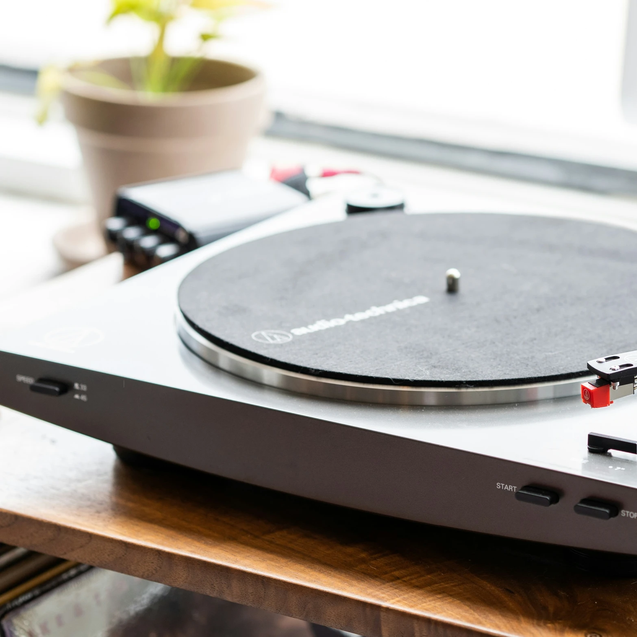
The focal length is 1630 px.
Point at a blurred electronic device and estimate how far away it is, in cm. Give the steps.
Pixel: (190, 212)
Edge pixels: (106, 233), (305, 195)
Span in pixels = sqrt((305 - 106)**2 + (233 - 195)**2) = 203 px
Actual span ~ 13.0 cm
Depth = focal length * actual span / span in pixels = 1630 * 13.0 / 203 = 104.4 cm
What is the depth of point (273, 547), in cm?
75.8
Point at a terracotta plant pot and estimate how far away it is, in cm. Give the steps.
Pixel: (162, 125)
Edge pixels: (80, 142), (264, 106)
Span in pixels = sqrt((264 - 80)**2 + (142 - 106)**2) = 187 px
Actual span ~ 14.1 cm
Depth = focal length * actual span / span in pixels = 1630 * 14.1 / 187 = 122.9 cm
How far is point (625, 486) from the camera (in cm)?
67.3
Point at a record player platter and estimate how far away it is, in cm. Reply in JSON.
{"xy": [431, 324], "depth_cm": 81.2}
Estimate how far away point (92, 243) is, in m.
1.30
